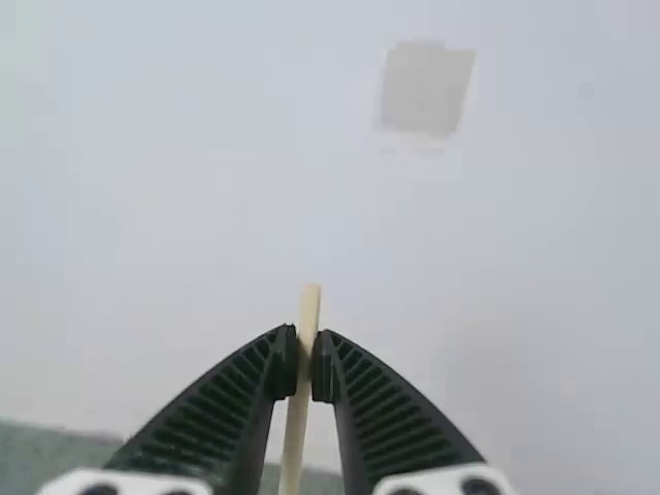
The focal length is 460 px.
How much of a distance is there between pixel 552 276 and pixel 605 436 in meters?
0.17

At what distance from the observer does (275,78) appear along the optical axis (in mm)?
327

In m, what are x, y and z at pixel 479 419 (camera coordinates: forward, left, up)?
(0.431, -0.128, -0.158)

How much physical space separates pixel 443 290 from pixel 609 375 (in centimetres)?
16.0

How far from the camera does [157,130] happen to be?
357 mm

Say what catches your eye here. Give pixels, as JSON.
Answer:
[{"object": "wooden chopstick", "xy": [308, 309]}]

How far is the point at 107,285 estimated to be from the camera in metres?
0.43

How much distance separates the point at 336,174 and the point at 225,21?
5.05 inches

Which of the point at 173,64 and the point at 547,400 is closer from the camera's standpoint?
the point at 173,64

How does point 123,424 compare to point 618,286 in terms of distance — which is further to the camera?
point 123,424

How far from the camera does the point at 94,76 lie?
34.6cm

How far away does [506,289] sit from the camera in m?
0.37

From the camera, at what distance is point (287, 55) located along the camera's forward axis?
31.8cm

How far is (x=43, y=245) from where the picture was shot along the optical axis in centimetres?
42.1

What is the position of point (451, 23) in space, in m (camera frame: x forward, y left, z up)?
(0.294, -0.070, 0.142)

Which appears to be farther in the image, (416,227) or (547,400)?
(547,400)

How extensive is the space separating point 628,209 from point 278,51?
0.883 feet

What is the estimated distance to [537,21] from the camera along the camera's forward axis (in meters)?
0.29
